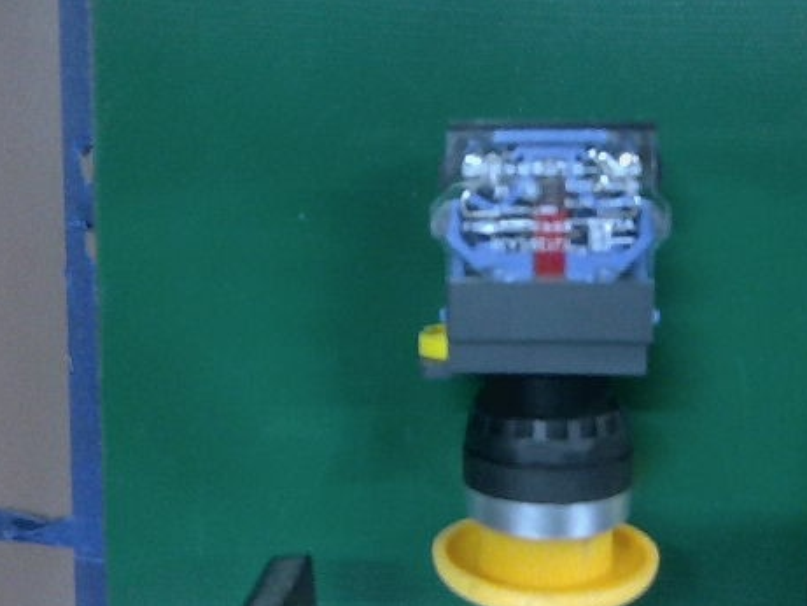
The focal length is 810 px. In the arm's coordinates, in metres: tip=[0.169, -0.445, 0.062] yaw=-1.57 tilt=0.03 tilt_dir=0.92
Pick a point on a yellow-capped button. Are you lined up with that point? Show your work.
Yellow-capped button: pixel (548, 433)
Where the gripper would land: (557, 569)
Offset right in the picture ~ -0.003 m
Offset up in the picture ~ 0.036 m
Picture right, in the arm's axes = (cos(yaw), sin(yaw)) = (cos(-1.57), sin(-1.57)) = (0.001, -1.000)
Picture up, in the arm's axes = (-sin(yaw), cos(yaw)) = (1.000, 0.001)
Move = offset right * picture right + offset up * picture up = -0.003 * (0.001, -1.000) + 0.036 * (1.000, 0.001) = (0.036, 0.003) m
Target = tip + move = (0.169, -0.445) + (0.036, 0.003) = (0.205, -0.442) m
Distance to move = sqrt(0.036**2 + 0.003**2) = 0.036 m
Lined up (within 0.02 m)? 0.036 >= 0.02, so no
